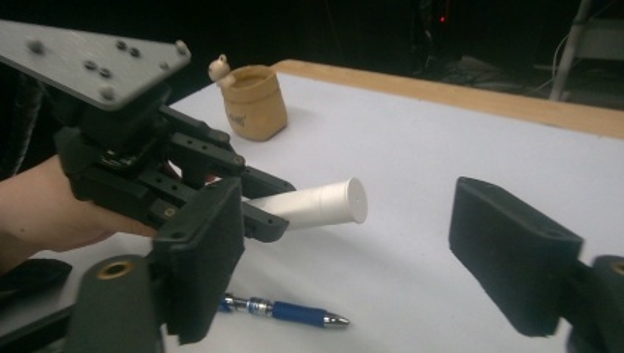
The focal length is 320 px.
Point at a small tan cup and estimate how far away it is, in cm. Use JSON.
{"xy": [252, 96], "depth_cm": 38.8}
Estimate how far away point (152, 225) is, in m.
0.179
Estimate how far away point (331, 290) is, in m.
0.239
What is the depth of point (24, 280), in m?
0.263
